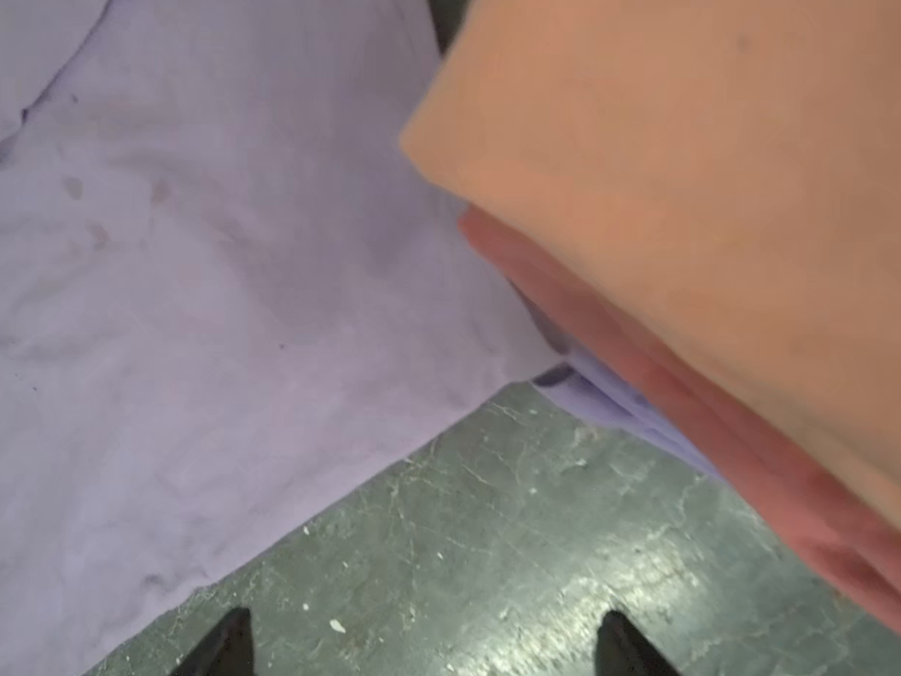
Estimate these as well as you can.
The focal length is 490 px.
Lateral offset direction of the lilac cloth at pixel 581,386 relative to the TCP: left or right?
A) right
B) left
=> A) right
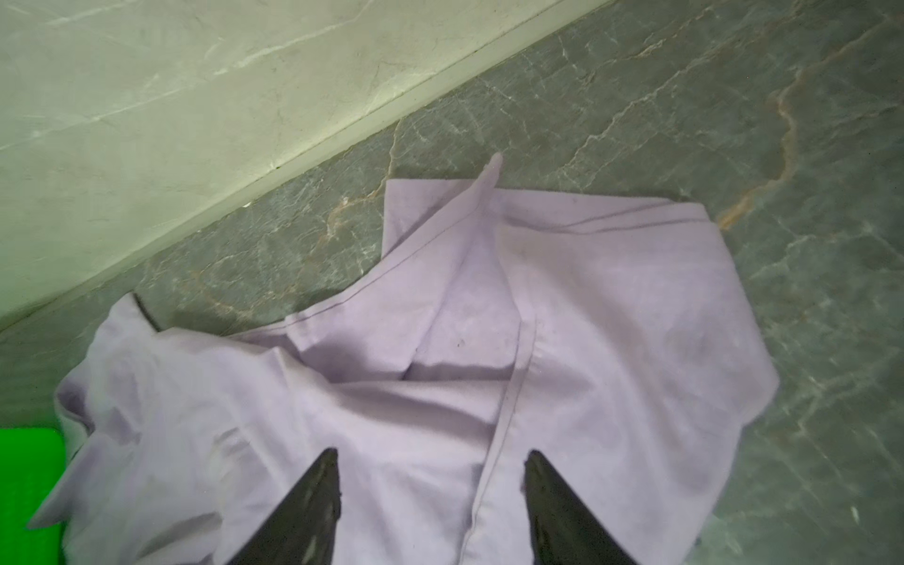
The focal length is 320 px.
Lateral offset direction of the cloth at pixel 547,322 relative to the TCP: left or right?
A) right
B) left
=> A) right
